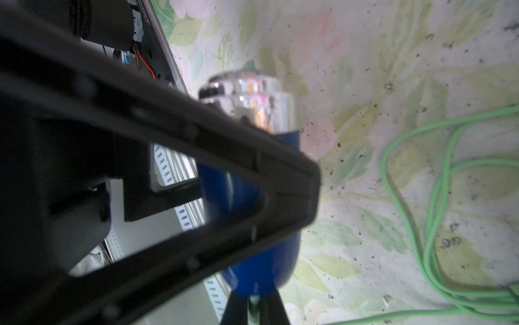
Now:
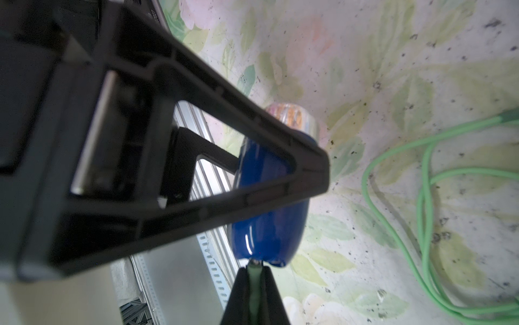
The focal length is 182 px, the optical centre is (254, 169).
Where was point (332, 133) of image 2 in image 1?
[339, 136]
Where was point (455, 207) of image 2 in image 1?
[466, 212]
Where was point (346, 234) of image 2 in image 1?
[351, 239]
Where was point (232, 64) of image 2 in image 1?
[229, 58]
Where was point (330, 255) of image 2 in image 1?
[334, 261]
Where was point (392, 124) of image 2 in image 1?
[404, 127]
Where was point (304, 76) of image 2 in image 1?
[310, 74]
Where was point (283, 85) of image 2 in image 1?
[286, 83]
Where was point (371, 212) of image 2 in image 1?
[379, 217]
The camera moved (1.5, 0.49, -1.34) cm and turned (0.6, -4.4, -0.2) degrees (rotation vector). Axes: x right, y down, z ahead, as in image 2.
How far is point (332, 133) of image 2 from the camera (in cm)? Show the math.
Same point in image 1: (339, 136)
Lens distortion: small
Without the rotation = (339, 136) rotated by (-0.6, 4.4, 0.2) degrees = (357, 137)
Shift in x = 357 − 332 = 25 px
Pixels from centre = 357 − 254 = 103 px
Depth = (focal length × move right − pixels from centre × move ahead) ÷ shift = (182 × 1.5 − 103 × (-1.34)) ÷ 25 = (273 − (-138.02)) ÷ 25 = 411.02 ÷ 25 = 16.4 cm
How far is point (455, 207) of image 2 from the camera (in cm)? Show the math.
Same point in image 1: (466, 212)
Lens distortion: small
Without the rotation = (466, 212) rotated by (-0.6, 4.4, 0.2) degrees = (503, 219)
Shift in x = 503 − 455 = 48 px
Pixels from centre = 503 − 254 = 249 px
Depth = (focal length × move right − pixels from centre × move ahead) ÷ shift = (182 × 1.5 − 249 × (-1.34)) ÷ 48 = (273 − (-333.66)) ÷ 48 = 606.66 ÷ 48 = 12.6 cm
